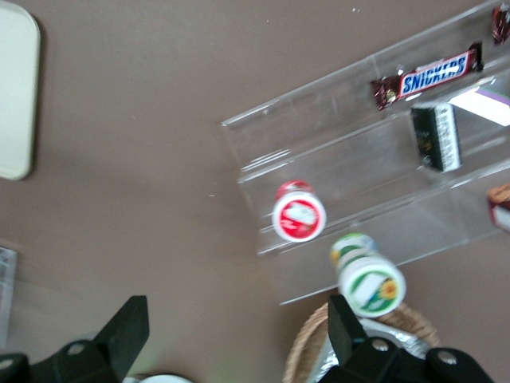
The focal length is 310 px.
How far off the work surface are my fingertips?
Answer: I'd estimate 35.3 centimeters.
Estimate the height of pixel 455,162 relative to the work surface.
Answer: Its height is 14.3 centimeters.
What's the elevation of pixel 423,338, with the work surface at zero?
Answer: Its height is 5.0 centimeters.
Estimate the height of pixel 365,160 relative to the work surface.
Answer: Its height is 8.7 centimeters.
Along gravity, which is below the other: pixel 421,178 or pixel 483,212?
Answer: Pixel 421,178 is lower.
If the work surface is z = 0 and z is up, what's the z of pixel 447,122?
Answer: It's 14.6 centimeters up.
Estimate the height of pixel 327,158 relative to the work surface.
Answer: Its height is 8.7 centimeters.
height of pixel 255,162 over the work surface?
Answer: Its height is 0.0 centimeters.
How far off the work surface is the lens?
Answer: The camera is at 48.9 centimeters.
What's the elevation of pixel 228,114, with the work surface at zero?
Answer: Its height is 0.0 centimeters.
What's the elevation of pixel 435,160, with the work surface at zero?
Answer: Its height is 13.5 centimeters.
